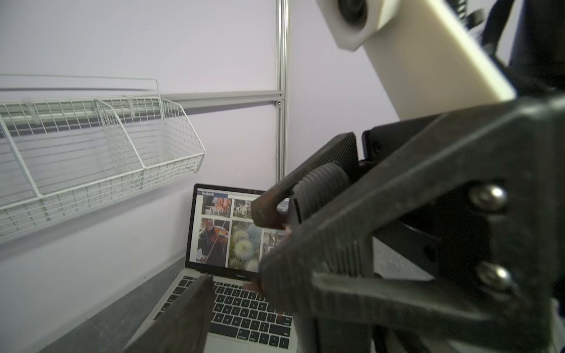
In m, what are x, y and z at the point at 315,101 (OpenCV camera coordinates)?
(0.113, -0.248, 0.729)

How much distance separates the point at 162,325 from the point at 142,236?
21.57 inches

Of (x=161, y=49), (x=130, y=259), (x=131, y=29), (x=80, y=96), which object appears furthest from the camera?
(x=130, y=259)

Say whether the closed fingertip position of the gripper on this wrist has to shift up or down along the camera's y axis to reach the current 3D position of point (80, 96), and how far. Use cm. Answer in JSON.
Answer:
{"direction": "up", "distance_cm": 17.5}

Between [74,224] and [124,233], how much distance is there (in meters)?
0.09

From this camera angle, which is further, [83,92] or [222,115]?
[222,115]

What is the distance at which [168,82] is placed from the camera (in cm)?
46.2

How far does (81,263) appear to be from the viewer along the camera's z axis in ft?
1.36

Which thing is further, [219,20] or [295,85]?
[295,85]

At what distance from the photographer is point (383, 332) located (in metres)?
0.07

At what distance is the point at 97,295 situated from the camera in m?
0.45

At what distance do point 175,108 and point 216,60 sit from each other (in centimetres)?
21.3

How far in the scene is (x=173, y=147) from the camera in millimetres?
474

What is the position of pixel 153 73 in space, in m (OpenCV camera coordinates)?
(-0.288, -0.205, 0.434)

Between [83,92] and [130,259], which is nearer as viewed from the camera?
[83,92]

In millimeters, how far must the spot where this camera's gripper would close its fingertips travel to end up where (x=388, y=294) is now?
55

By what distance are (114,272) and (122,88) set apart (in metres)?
0.39

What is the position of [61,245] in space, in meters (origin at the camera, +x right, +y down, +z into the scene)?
(-0.437, 0.131, 0.388)

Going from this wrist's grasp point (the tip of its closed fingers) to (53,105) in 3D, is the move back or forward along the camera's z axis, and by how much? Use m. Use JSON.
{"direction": "forward", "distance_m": 0.224}

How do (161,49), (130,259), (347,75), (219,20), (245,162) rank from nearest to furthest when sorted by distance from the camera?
1. (161,49)
2. (130,259)
3. (219,20)
4. (347,75)
5. (245,162)

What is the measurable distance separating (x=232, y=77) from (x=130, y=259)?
1.746 feet

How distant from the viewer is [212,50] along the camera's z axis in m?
0.53

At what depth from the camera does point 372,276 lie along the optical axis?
0.199ft

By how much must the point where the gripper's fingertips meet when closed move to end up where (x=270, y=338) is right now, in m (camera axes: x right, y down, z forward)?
(-0.027, 0.242, 0.283)

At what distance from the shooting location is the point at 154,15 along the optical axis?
1.353 ft

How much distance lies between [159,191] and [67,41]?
0.31 meters

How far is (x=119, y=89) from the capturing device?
386 mm
